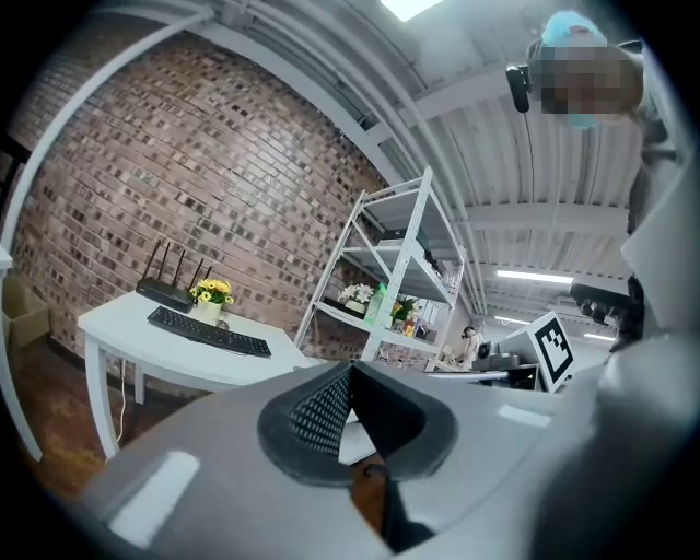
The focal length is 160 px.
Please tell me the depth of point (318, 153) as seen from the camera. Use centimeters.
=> 104.2
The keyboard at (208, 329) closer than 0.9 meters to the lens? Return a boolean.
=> true
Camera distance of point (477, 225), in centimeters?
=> 183.0
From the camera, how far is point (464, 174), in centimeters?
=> 155.0
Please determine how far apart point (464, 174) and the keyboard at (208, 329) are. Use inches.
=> 102.9
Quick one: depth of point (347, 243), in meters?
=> 1.304
